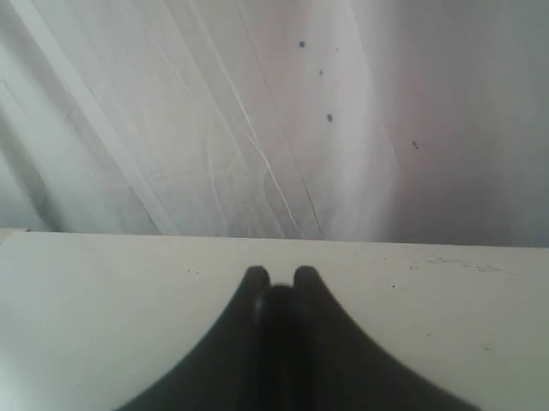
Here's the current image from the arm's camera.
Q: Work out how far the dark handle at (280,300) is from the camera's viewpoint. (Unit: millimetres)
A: The dark handle at (280,300) sits about 100 millimetres away.
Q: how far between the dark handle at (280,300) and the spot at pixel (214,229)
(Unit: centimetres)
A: Somewhere around 70.7 centimetres.
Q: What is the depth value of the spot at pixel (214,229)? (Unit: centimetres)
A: 79.6 centimetres from the camera.
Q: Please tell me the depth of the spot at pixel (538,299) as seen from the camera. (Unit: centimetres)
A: Close to 40.8 centimetres.
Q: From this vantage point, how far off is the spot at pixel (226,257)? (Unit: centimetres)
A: 65.0 centimetres from the camera.
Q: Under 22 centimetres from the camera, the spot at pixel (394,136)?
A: nope
